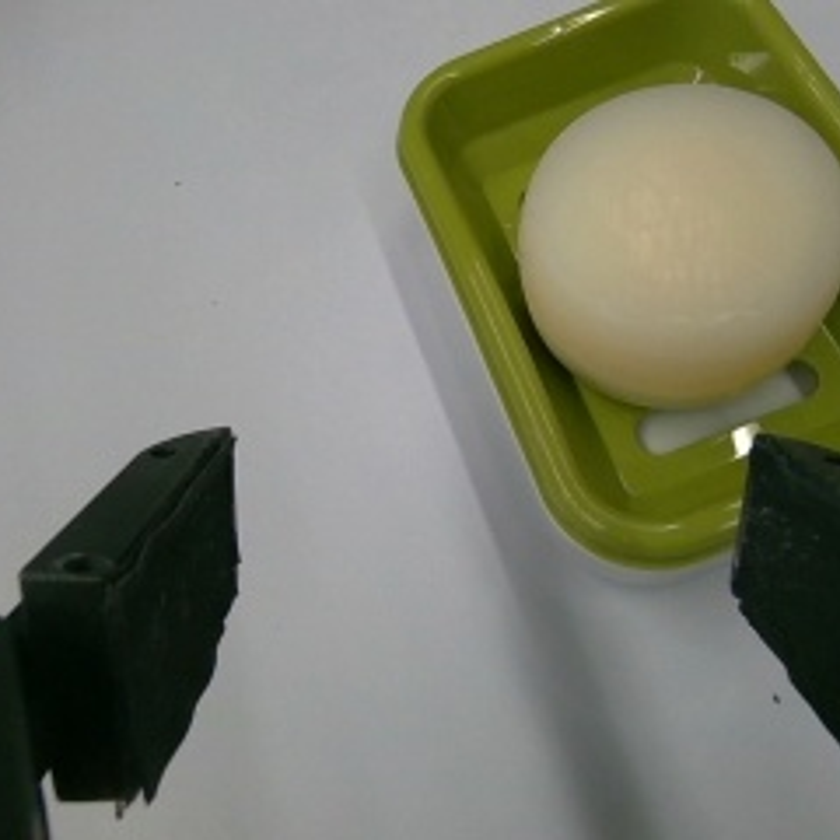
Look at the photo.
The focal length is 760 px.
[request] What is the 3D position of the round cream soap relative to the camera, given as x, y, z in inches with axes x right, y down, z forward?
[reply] 2.0, -1.3, 5.6
